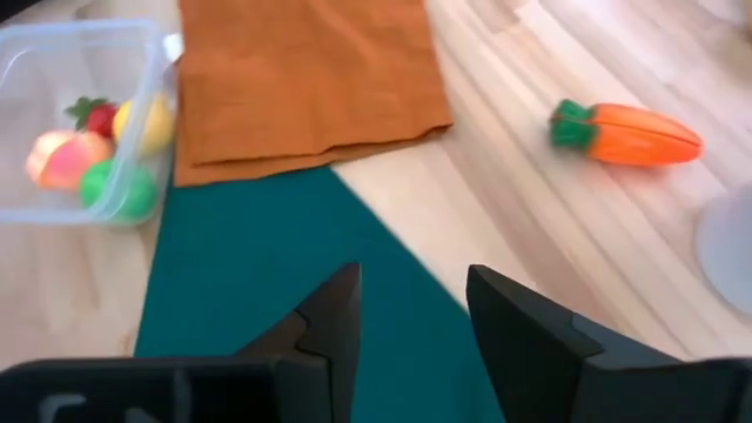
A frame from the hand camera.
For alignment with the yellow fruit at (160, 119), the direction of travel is left.
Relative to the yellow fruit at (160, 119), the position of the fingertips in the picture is lower.
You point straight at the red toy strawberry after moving 25.1 centimetres to the left and 2.4 centimetres up.
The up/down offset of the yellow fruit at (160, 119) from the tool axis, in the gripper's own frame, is 1.9 centimetres up.
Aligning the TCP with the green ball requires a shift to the left.
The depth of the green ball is 30.0 centimetres.
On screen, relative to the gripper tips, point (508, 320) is lower.
